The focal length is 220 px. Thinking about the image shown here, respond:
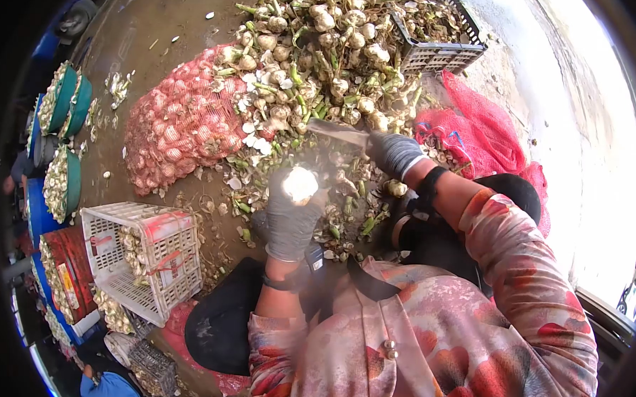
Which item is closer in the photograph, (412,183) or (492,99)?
(412,183)

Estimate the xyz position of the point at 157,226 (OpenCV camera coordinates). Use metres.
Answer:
(-0.485, 0.077, 0.523)

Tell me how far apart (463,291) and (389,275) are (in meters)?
0.130

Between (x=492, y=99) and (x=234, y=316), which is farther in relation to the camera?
(x=492, y=99)

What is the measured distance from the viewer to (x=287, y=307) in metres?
0.303

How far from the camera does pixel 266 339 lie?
0.277 metres

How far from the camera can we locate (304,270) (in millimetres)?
340

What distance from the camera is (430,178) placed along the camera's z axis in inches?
12.55

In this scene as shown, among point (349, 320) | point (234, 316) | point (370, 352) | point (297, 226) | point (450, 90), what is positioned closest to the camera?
point (370, 352)

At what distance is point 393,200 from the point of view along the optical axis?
65.4 cm

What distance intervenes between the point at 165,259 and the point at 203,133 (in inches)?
15.47

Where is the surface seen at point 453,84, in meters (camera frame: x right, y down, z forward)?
(0.445, -0.390, 0.550)

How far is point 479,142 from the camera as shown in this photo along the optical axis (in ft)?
1.939

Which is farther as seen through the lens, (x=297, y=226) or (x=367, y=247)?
(x=367, y=247)

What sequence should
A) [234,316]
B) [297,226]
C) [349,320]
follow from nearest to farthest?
1. [349,320]
2. [297,226]
3. [234,316]

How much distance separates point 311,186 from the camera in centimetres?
31.1

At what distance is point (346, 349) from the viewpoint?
0.188 metres

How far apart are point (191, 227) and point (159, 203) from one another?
205 mm

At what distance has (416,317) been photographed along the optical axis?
189 mm

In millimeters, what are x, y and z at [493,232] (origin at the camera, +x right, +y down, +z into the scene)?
(235, 43, 219)

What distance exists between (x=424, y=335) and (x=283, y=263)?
0.222 m

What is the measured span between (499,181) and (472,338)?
11.98 inches

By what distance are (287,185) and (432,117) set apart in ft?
1.778
